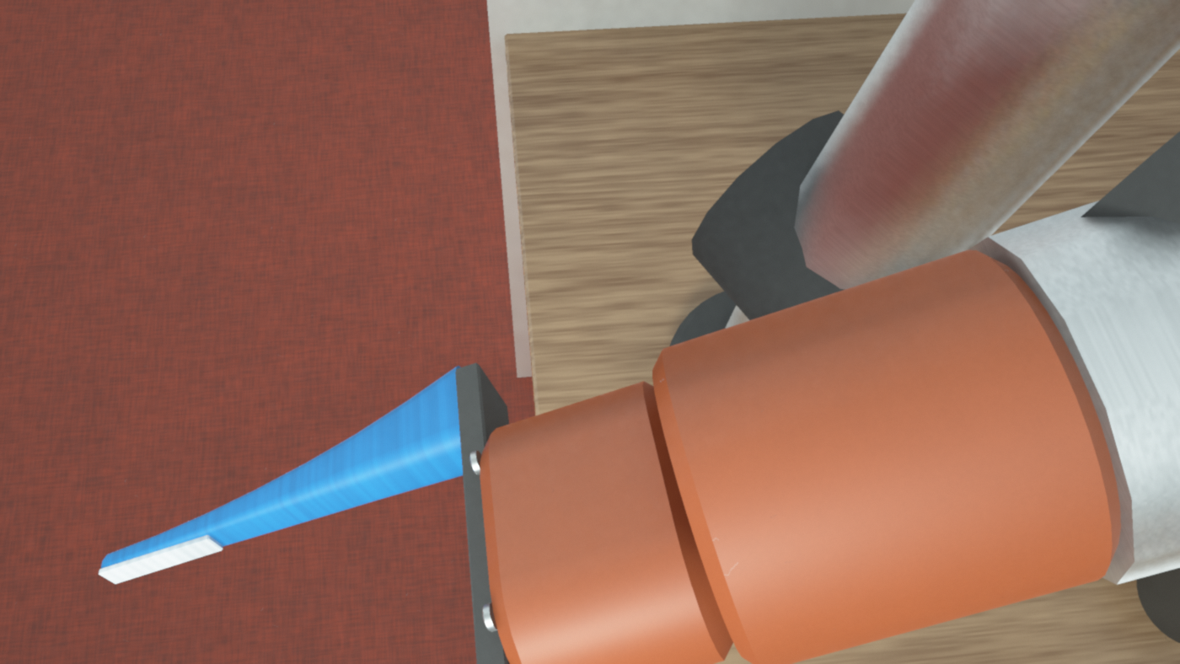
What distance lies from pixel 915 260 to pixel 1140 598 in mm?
329

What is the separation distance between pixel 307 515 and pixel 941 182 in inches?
8.26

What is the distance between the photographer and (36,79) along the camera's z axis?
4.849 ft

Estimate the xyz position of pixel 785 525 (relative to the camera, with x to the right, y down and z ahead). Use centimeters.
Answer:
(3.2, 3.2, 15.3)

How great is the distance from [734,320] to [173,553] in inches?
11.74

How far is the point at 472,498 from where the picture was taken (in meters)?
0.19

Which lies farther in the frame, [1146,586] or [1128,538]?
[1146,586]

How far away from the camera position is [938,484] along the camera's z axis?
150mm

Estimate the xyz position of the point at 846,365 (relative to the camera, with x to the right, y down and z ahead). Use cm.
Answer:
(4.3, 0.6, 15.9)

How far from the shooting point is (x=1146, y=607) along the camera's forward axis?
1.715 feet

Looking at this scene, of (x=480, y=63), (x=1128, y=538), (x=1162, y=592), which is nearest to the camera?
(x=1128, y=538)

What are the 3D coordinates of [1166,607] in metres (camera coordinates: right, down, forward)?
(0.311, 0.149, 0.507)

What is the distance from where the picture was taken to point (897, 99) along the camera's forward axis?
0.29m

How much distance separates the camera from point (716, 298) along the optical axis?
0.55m

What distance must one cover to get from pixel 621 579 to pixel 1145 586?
479mm

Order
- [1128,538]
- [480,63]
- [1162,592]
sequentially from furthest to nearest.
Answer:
1. [480,63]
2. [1162,592]
3. [1128,538]

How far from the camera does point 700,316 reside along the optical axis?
1.773ft

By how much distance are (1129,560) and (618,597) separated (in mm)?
86

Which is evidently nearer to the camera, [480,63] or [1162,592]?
[1162,592]

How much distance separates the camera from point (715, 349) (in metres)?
0.17

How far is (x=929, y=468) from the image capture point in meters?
0.15

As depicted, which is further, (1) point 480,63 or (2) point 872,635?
(1) point 480,63

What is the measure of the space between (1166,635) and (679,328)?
12.54 inches
